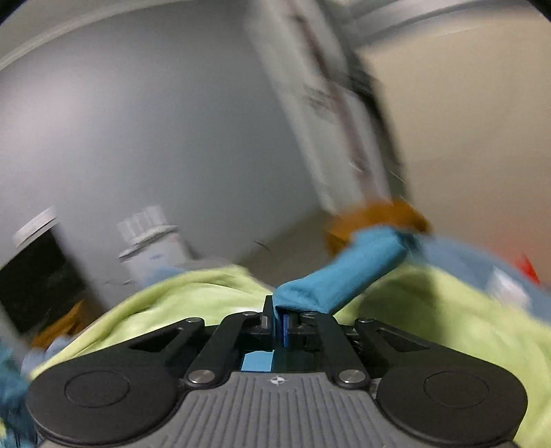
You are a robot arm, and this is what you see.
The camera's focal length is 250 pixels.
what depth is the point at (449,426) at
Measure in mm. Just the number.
32
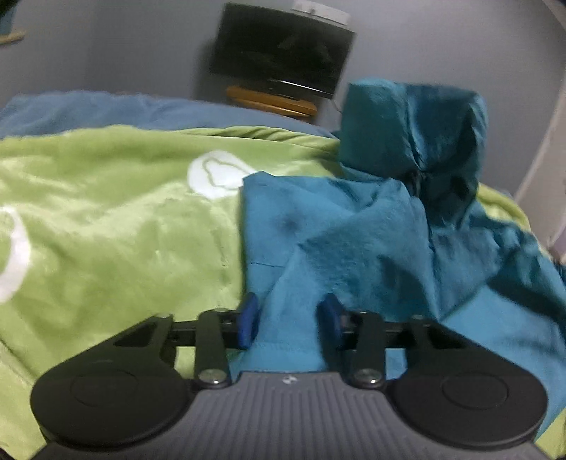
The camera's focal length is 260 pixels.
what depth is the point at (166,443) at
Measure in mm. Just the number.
36
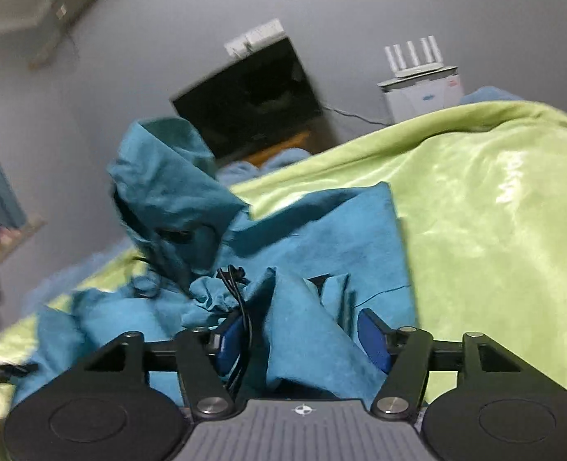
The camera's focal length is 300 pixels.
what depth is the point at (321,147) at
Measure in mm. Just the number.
1685
